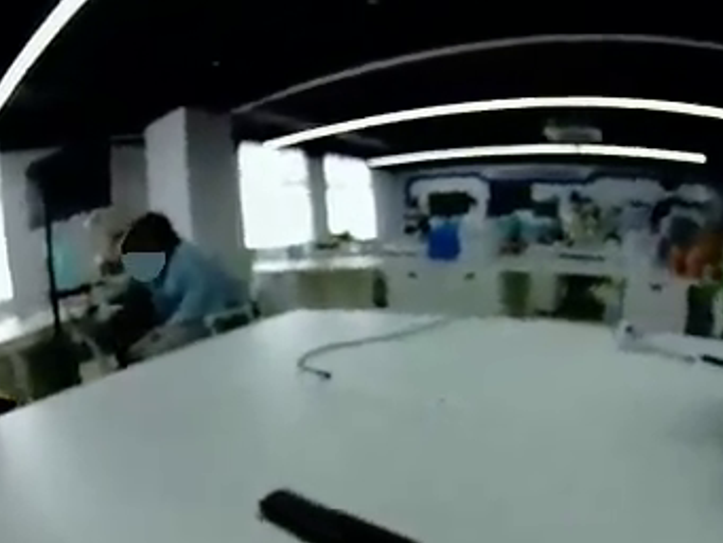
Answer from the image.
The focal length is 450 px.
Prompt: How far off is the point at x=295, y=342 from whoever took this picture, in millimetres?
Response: 986 millimetres.

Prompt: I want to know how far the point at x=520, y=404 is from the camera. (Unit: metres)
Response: 0.558 metres.

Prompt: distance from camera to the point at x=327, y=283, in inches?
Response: 146.1 inches.

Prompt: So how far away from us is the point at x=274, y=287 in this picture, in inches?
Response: 137.0 inches.

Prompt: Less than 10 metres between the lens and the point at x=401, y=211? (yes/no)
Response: Yes.

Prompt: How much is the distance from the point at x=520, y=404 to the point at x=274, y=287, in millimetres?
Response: 3057 millimetres.

